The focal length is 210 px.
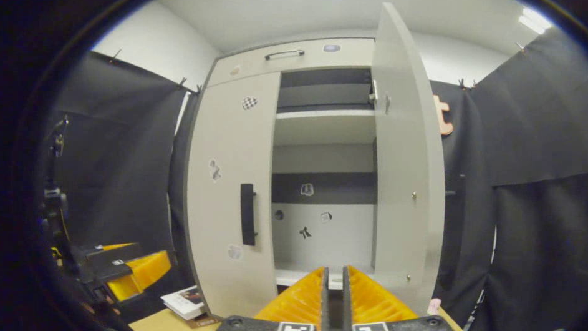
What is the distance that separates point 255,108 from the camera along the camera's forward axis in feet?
1.599

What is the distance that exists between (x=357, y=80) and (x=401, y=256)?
0.526 metres

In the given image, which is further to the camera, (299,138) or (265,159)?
(299,138)

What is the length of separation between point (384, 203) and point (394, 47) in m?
0.286

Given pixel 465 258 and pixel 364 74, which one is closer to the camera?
pixel 364 74

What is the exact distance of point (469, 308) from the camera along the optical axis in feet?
1.772

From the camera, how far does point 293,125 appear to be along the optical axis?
52.4 centimetres

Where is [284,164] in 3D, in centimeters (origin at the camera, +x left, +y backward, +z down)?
(3.5, -73.3, -0.4)

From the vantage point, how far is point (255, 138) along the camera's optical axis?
467mm

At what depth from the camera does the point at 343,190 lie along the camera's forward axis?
651 millimetres

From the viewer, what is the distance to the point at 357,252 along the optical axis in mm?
598

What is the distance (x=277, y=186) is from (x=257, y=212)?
0.297 meters

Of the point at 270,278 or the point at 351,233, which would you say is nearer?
the point at 270,278

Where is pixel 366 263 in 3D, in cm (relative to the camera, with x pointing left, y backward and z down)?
(-24.0, -57.9, 38.2)

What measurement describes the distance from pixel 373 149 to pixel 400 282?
0.512m

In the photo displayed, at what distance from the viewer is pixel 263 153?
45.3cm

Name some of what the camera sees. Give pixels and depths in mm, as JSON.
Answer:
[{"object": "small booklet", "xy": [186, 301], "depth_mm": 571}]

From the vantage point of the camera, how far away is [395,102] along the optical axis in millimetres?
230
